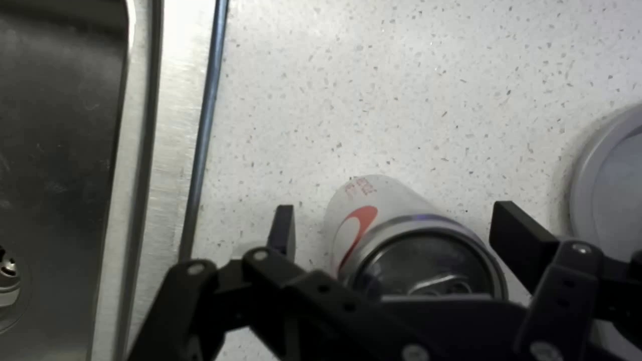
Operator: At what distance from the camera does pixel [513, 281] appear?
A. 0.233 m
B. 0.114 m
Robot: A.
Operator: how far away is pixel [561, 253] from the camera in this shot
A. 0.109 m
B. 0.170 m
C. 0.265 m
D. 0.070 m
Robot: A.
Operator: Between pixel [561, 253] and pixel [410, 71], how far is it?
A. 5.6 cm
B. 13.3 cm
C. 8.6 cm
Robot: B.
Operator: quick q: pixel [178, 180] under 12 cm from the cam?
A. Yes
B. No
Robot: B.
